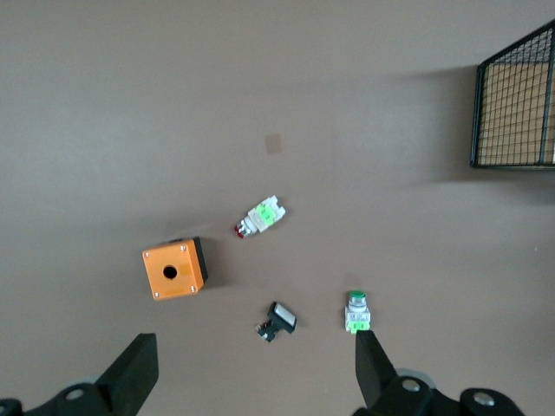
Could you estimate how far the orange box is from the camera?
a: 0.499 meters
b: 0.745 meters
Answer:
a
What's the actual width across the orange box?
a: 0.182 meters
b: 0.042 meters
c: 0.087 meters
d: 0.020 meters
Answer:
c
